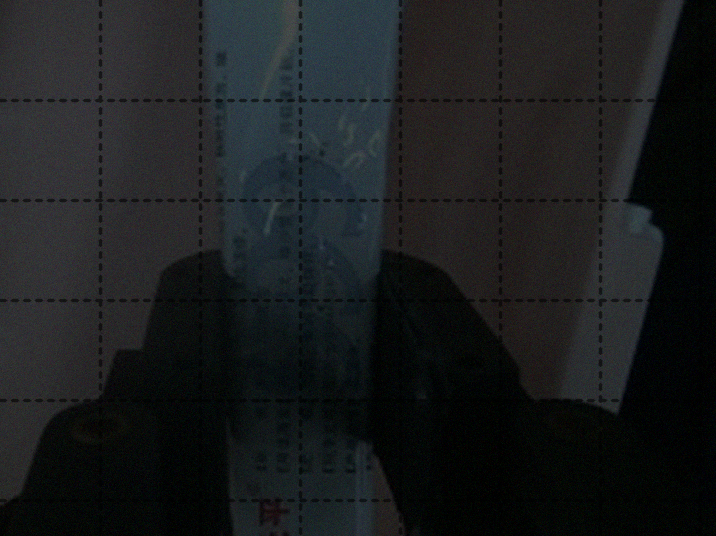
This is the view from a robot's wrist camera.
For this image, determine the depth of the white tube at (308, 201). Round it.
Around 9 centimetres.
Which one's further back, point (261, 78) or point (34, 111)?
The farther one is point (34, 111).
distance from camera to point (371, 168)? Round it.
It's about 9 centimetres away.
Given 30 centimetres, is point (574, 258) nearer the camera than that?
Yes.
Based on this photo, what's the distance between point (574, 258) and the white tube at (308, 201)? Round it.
It comes to 5 centimetres.
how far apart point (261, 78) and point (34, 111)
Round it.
Around 15 centimetres.
